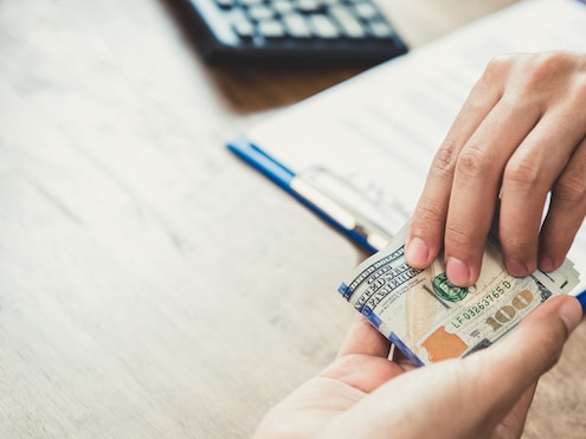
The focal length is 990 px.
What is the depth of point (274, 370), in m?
0.402
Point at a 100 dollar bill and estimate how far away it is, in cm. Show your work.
Pixel: (448, 304)
Endpoints: (351, 302), (578, 281)
Span in the image = sqrt((578 - 351)**2 + (302 - 281)**2) = 228 px
Actual span ~ 9.0 cm
Depth = focal length * actual span / span in the image = 990 * 9.0 / 228 = 39.1 cm
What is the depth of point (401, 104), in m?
0.521
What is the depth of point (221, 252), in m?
0.439
